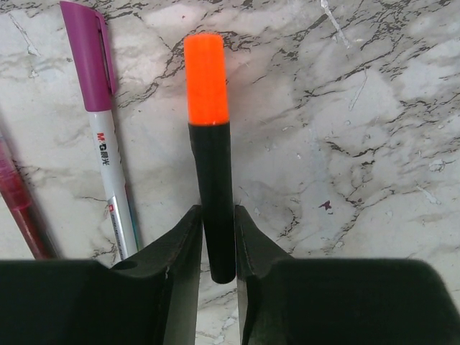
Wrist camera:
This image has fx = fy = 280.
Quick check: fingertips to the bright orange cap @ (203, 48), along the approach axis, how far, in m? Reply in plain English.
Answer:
The approach-axis offset between the TCP and the bright orange cap @ (203, 48) is 0.017 meters.
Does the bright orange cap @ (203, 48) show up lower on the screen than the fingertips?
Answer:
No.
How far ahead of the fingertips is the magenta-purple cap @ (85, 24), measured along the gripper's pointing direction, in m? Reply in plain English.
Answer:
For the fingertips to be even with the magenta-purple cap @ (85, 24), the arm must advance 0.035 meters.
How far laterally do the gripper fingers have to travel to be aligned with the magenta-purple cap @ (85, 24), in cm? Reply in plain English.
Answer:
The lateral shift required before the jaws line up with the magenta-purple cap @ (85, 24) is 5.1 centimeters to the left.
